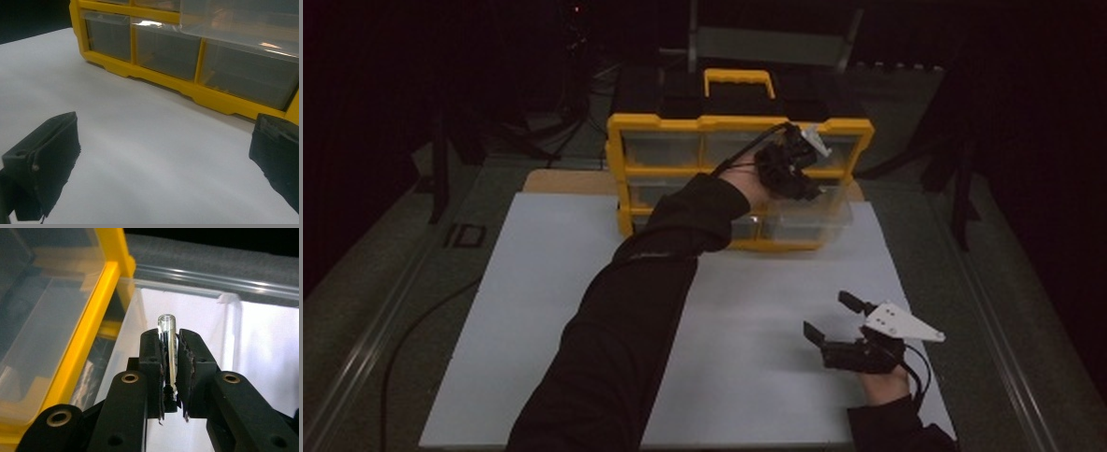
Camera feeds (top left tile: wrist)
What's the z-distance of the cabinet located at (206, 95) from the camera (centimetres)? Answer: 29.2 cm
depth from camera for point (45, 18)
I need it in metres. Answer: 0.592 m
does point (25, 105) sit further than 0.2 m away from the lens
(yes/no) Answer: yes
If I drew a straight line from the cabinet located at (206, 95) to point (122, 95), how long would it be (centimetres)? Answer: 12.9 cm
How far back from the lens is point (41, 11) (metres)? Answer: 0.578 m
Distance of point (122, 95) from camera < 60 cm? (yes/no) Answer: yes
